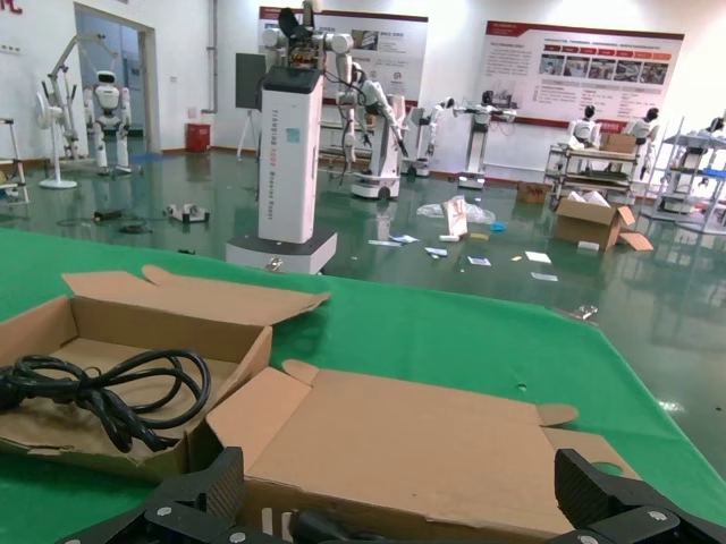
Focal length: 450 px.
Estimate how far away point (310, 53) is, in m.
2.540
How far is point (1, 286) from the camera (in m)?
0.631
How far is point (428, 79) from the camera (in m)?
6.547
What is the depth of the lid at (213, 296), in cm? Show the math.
Physical size ≈ 30.6 cm
Edges: (64, 274), (305, 311)
Apparent size = √((305 - 64)² + (311 - 274)²) = 244 px
Distance = focal length · physical size / apparent size = 450 · 30.6 / 244 = 56.4 cm
